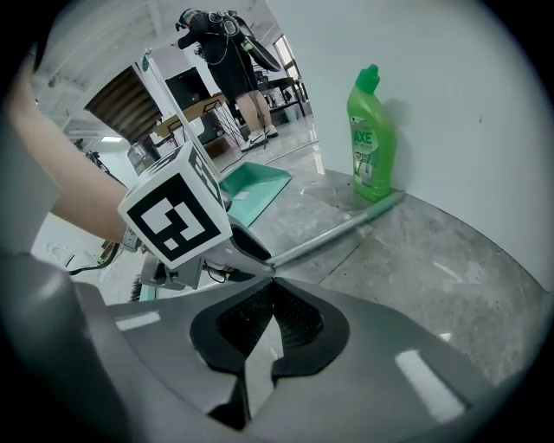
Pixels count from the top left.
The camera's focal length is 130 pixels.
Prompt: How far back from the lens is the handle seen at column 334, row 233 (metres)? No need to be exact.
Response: 0.21 metres

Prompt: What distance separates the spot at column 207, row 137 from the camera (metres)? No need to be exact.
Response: 2.16 metres

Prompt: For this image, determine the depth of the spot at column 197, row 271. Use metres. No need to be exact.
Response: 0.12 metres

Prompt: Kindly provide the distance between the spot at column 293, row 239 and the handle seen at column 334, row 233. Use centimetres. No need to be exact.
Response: 8 centimetres

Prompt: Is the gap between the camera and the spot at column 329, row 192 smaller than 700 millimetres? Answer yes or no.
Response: yes

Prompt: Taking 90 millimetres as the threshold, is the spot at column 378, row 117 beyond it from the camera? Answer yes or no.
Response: yes

